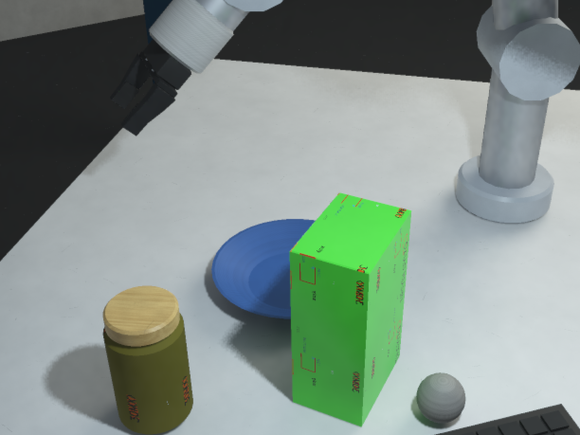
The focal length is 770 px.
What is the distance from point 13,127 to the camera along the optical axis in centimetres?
245.1

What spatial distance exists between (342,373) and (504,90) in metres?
0.375

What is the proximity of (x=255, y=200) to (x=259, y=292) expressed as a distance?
176 mm

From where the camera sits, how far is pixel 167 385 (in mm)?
596

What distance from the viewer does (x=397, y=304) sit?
0.637 meters

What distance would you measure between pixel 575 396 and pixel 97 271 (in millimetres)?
479

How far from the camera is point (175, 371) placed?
59.6 cm

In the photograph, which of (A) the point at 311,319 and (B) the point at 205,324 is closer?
(A) the point at 311,319

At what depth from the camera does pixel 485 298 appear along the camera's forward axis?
0.757m

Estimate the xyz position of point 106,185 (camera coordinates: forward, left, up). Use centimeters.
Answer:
(94.7, 22.3, 3.9)

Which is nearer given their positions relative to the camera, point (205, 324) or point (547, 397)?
point (547, 397)

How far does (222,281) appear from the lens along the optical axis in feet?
2.476

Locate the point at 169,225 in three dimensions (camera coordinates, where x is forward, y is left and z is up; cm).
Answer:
(87.3, 13.6, -0.8)

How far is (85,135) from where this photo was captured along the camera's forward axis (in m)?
2.402

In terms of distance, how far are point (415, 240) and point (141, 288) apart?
13.67 inches

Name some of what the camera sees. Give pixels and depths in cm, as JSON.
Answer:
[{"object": "ball", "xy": [441, 397], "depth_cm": 60.5}, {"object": "jar", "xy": [148, 359], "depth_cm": 57.5}, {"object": "box", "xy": [348, 305], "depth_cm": 56.3}]

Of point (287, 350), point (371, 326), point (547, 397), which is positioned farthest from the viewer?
point (287, 350)

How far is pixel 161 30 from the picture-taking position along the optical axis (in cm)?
77.5
